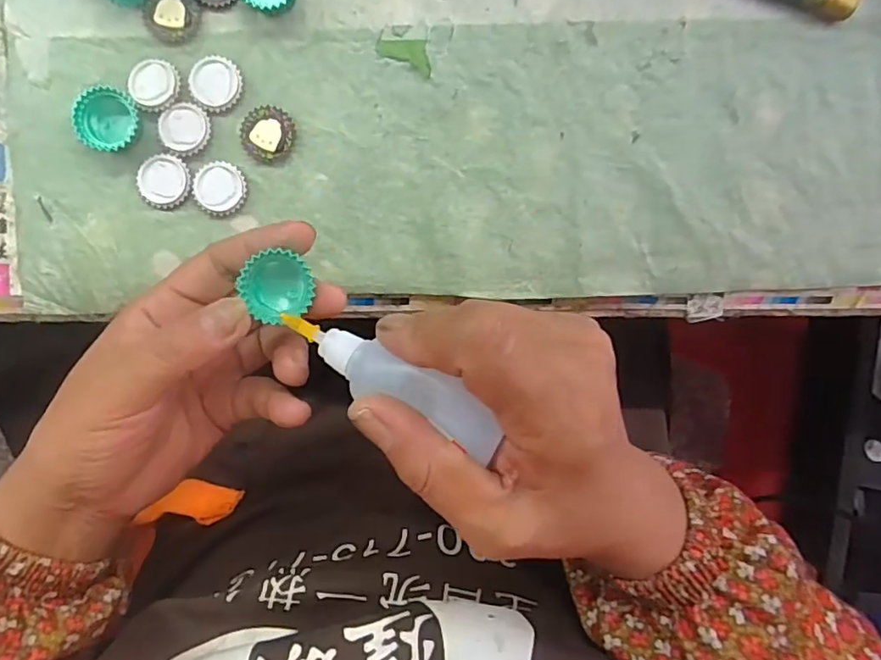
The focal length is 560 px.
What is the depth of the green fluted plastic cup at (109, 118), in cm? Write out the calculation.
Opposite edges: (71, 118), (140, 118)
Actual size ≈ 3.6 cm
Size in pixels = 140 - 71 = 69 px
Distance = focal length × actual size / size in pixels = 560 × 3.6 / 69 = 29.2 cm
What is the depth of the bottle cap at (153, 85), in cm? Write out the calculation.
Opposite edges: (126, 85), (180, 85)
Actual size ≈ 2.8 cm
Size in pixels = 180 - 126 = 54 px
Distance = focal length × actual size / size in pixels = 560 × 2.8 / 54 = 29.0 cm
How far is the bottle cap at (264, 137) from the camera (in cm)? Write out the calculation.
Opposite edges: (268, 105), (268, 163)
Actual size ≈ 3.1 cm
Size in pixels = 163 - 105 = 58 px
Distance = focal length × actual size / size in pixels = 560 × 3.1 / 58 = 29.9 cm
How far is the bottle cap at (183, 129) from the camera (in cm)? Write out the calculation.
Opposite edges: (184, 102), (184, 157)
Actual size ≈ 2.9 cm
Size in pixels = 157 - 102 = 55 px
Distance = focal length × actual size / size in pixels = 560 × 2.9 / 55 = 29.5 cm
